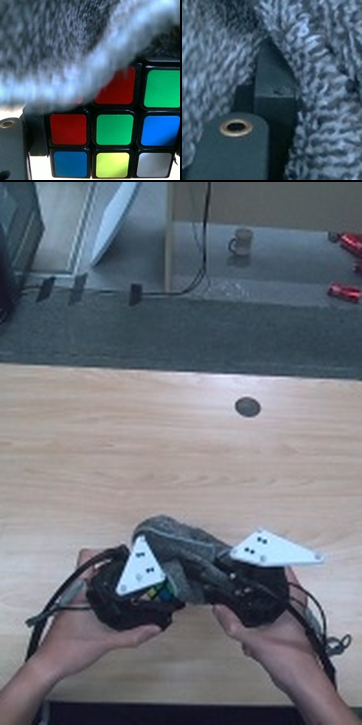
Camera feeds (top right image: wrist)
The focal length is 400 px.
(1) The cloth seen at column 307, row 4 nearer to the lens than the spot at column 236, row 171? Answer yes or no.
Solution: No.
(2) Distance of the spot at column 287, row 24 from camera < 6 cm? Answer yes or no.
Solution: No.
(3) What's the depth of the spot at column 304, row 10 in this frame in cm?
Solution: 8.6 cm.
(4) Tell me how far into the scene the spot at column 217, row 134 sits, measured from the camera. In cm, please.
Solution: 7.1 cm.
